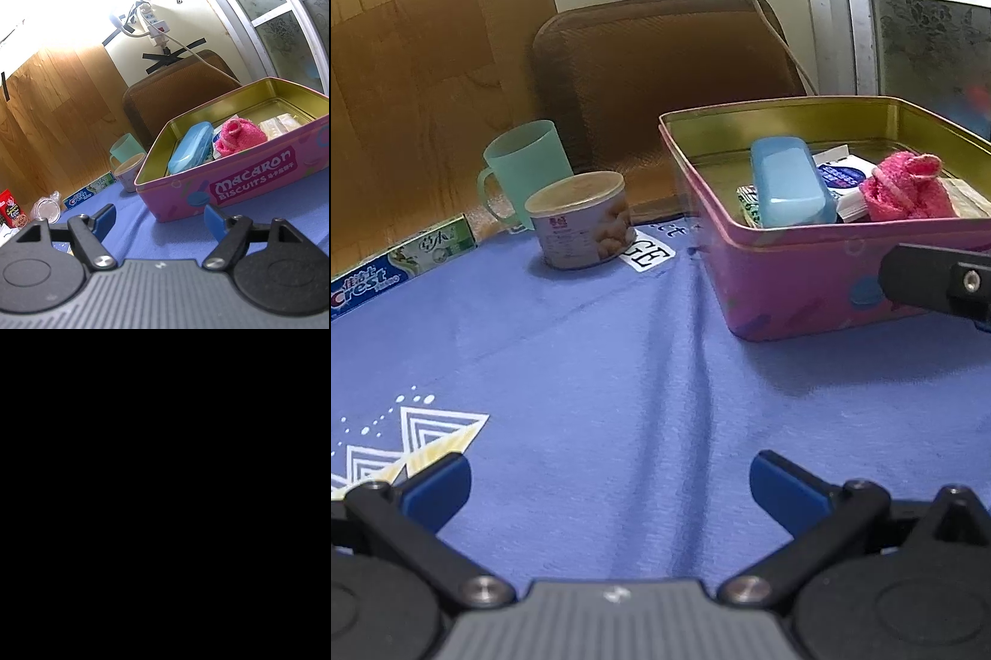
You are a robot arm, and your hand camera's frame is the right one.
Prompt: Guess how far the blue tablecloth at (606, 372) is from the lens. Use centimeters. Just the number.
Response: 24.9

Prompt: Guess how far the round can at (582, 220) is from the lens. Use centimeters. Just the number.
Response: 33.0

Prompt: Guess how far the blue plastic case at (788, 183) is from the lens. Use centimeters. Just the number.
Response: 28.6

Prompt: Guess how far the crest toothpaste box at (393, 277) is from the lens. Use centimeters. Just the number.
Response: 41.1

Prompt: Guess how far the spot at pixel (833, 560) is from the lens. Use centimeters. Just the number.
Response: 6.9

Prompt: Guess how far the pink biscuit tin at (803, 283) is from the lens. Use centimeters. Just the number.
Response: 22.8

